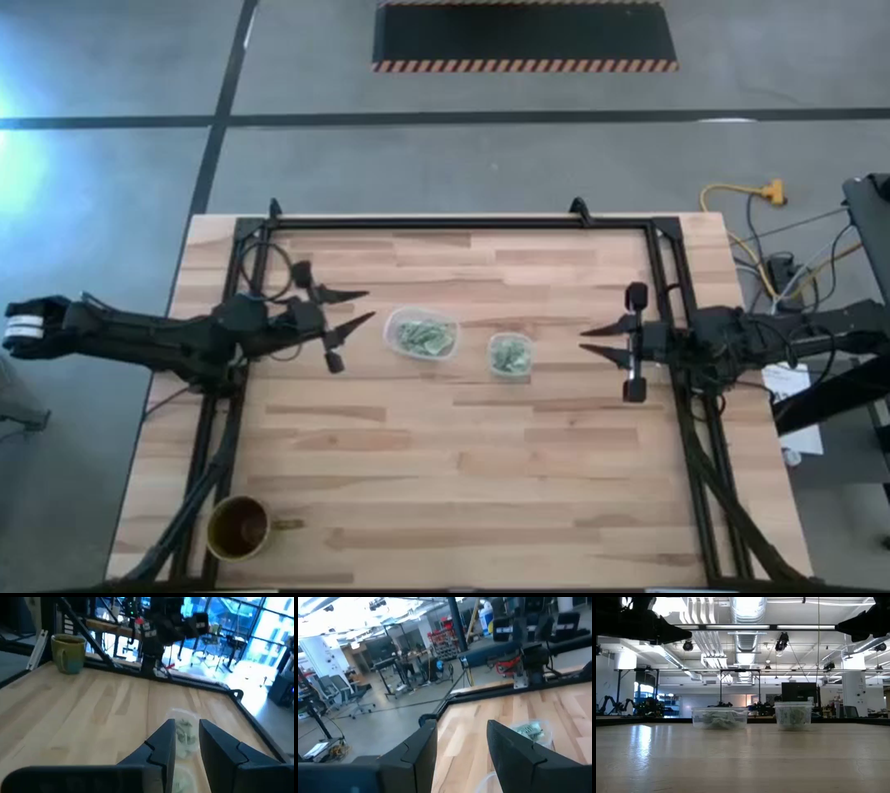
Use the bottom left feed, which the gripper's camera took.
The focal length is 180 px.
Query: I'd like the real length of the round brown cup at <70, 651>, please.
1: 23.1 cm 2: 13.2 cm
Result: 2
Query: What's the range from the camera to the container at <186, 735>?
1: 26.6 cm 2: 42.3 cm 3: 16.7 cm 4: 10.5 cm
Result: 2
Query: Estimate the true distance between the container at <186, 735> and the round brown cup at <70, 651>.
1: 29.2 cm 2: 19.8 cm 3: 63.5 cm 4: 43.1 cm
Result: 4
